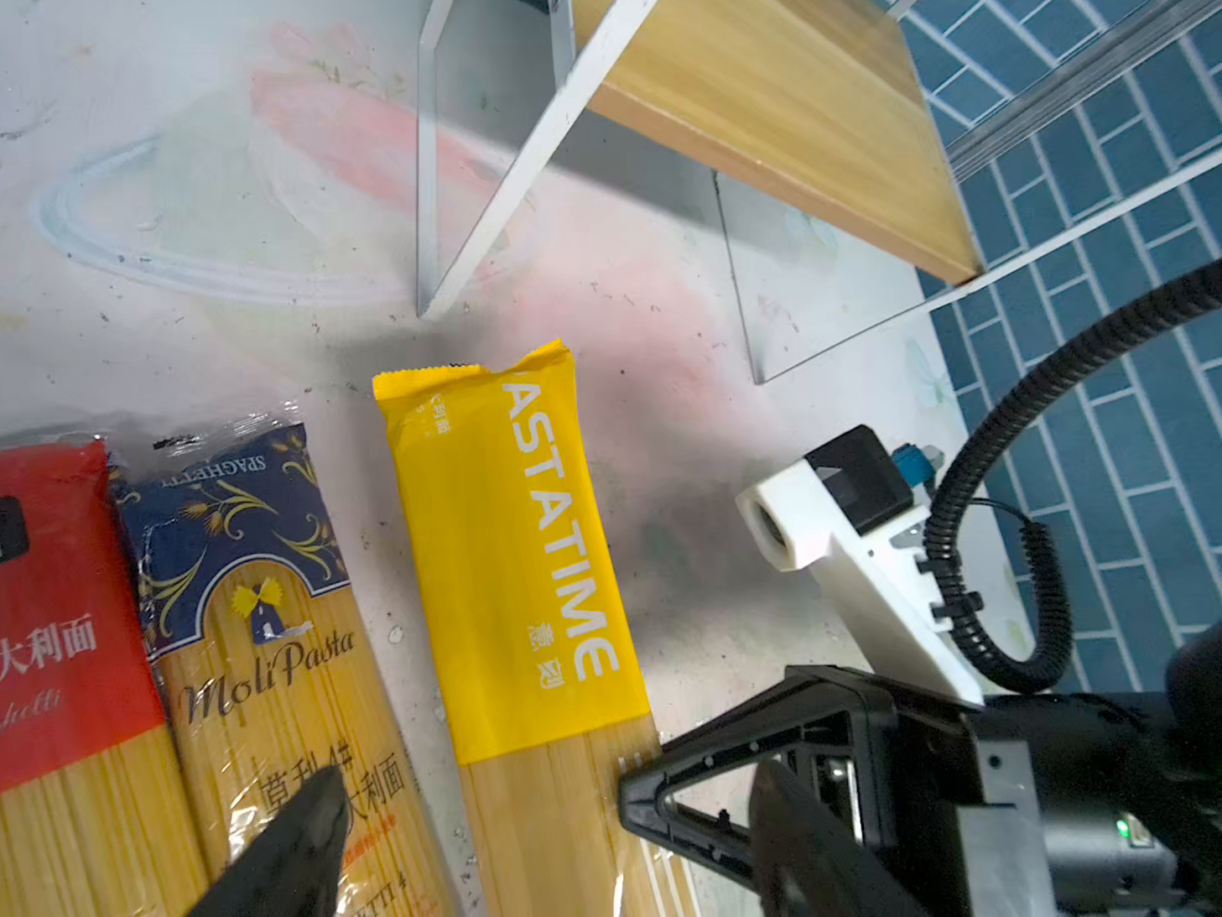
Is the yellow pack at (535, 659) more than 13 centimeters in width? -> no
What distance is the yellow pack at (535, 659) from the camera at? No need to be exact. -> 20 centimeters
